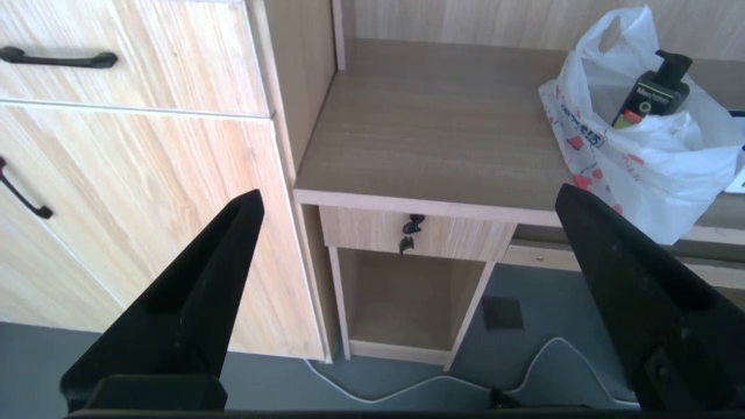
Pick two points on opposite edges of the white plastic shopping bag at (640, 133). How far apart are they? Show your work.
Actual span ~ 29.3 cm
Opposite edges: (574, 49), (702, 213)
Span in pixels = sqrt((702 - 574)**2 + (213 - 49)**2) = 208 px
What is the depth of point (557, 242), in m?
0.59
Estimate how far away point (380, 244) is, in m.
0.62
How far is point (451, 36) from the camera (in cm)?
78.8
